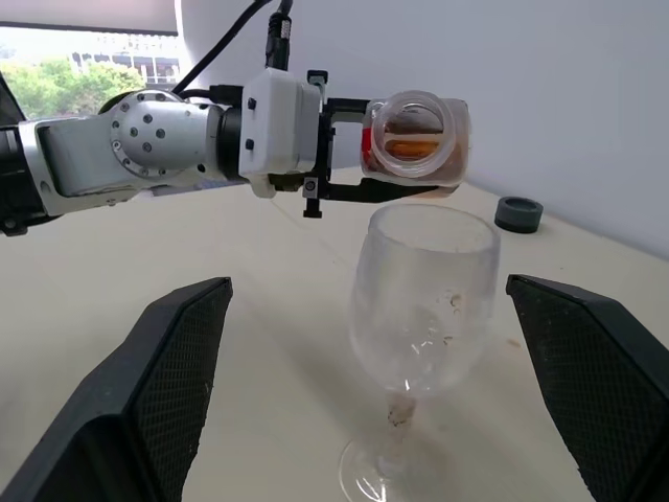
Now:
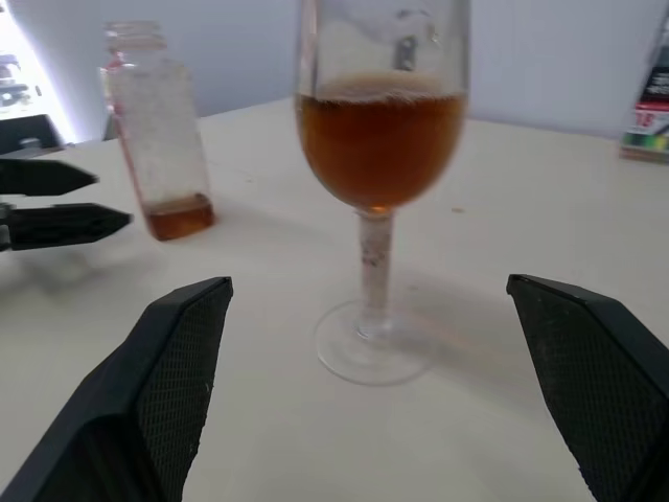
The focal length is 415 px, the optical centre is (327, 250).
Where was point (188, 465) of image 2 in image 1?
on the gripper
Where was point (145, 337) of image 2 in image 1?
on the gripper
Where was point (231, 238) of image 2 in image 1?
[298, 320]
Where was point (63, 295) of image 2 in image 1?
hidden
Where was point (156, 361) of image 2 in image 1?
on the gripper
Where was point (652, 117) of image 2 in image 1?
out of view
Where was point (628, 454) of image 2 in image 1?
on the gripper
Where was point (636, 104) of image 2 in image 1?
out of view
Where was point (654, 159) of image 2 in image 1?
out of view
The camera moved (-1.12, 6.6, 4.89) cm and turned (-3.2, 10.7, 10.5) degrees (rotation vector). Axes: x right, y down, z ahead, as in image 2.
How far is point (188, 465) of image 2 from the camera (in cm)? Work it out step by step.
Match in image 1: it moves with the camera, so can't triangulate
Depth by eye ≈ 7.2 cm
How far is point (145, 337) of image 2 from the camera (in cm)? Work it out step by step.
Match in image 1: it moves with the camera, so can't triangulate
Depth by eye ≈ 6.7 cm
